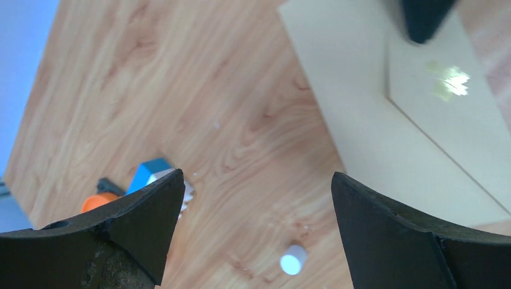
**What's the distance from the claw tips to the envelope at (x=421, y=138)? (Unit: millimetres) A rough figure will do. Leave out the unit.**
134

**In the left-right direction, how far is the small white cap at (x=293, y=259) from the fingers? (Unit: millimetres) A rough figure will do.**
right by 32

**Find the distance between the small white cap at (x=293, y=259) and the camera. (Unit: millimetres) A rough figure will do. Leave out the unit.**
237

